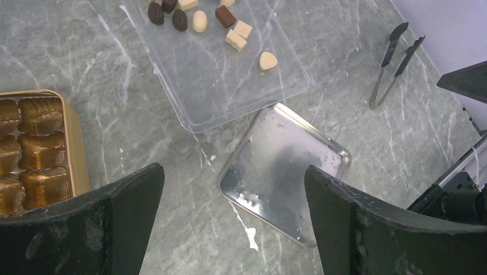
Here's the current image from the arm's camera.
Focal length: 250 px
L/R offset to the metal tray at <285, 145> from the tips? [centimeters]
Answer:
right by 7.6cm
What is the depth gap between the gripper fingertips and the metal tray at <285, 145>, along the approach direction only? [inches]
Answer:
6.9in
